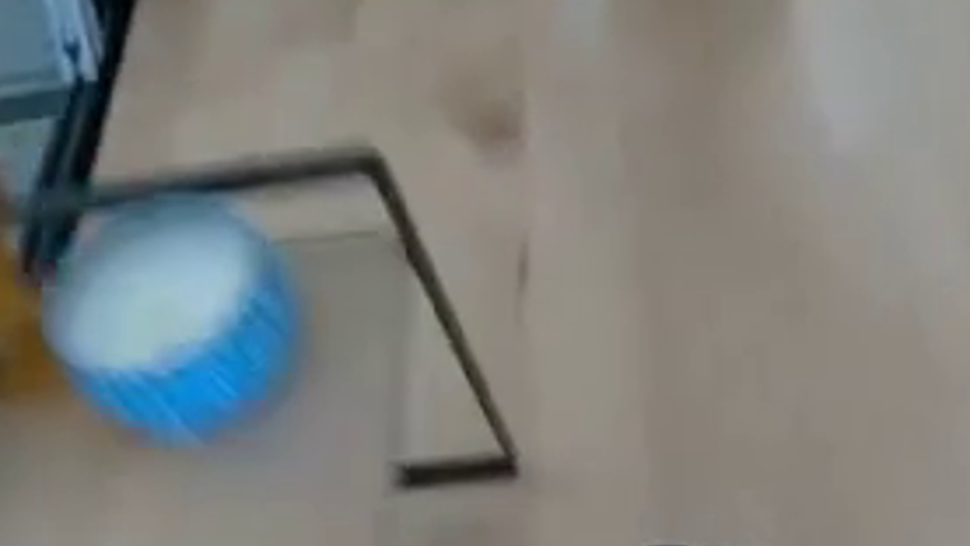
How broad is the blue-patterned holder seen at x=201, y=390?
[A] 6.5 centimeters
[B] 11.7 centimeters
A

